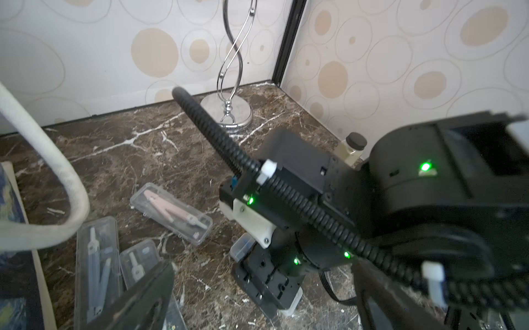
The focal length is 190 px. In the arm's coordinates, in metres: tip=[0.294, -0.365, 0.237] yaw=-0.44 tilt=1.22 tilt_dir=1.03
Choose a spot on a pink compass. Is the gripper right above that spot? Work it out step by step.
Pink compass: at (170, 210)
Where the gripper would land: (222, 315)
Error right in the picture ≈ -0.106 m
Error up in the picture ≈ 0.131 m
Picture right, in the arm's axes = (cos(yaw), sin(yaw)) = (cos(-0.44), sin(-0.44)) = (0.905, -0.426)
Picture up, in the arm's axes = (-sin(yaw), cos(yaw)) = (0.426, 0.905)
Move = error right · picture right + error up · picture up = -0.106 · (0.905, -0.426) + 0.131 · (0.426, 0.905) = (-0.040, 0.164) m
Goal = tip + move = (0.294, -0.365) + (-0.040, 0.164) = (0.254, -0.201) m
Length of the move = √((-0.040)² + 0.164²) = 0.169 m
Lined up (within 0.02 m)? 0.169 ≥ 0.02, so no
